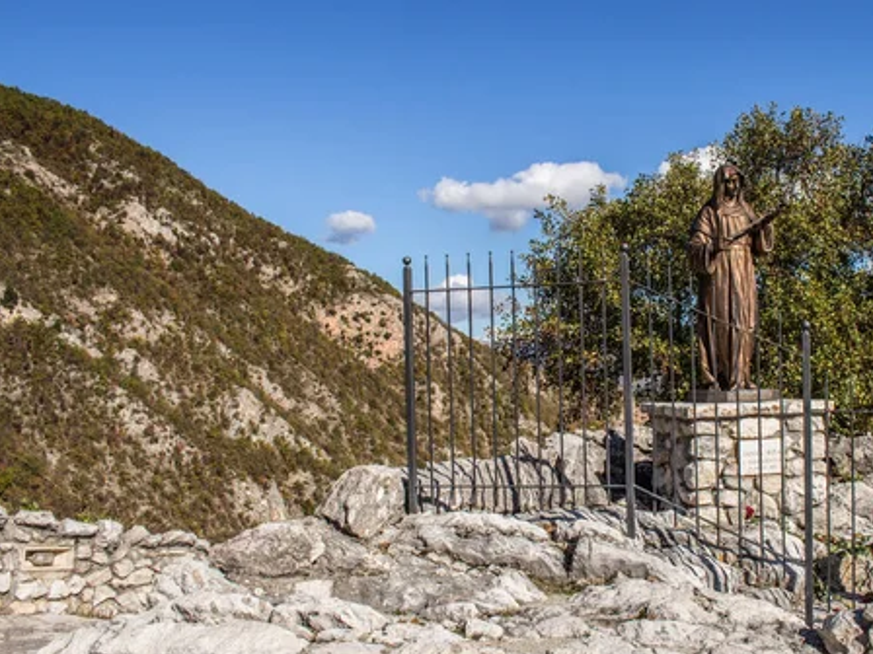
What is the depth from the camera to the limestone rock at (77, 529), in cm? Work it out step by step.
Edges: (60, 527), (98, 531)
Actual size parallel to the image plane ≈ 33.7 cm
Size in the image = √((98 - 60)² + (531 - 527)²) = 38 px
Focal length ≈ 850 px
Depth = focal length · actual size / size in the image = 850 · 33.7 / 38 = 753.8 cm
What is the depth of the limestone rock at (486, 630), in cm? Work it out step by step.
Edges: (464, 627), (504, 632)
Actual size parallel to the image plane ≈ 21.2 cm
Size in the image = √((504 - 464)² + (632 - 627)²) = 40 px
Depth = focal length · actual size / size in the image = 850 · 21.2 / 40 = 450.5 cm
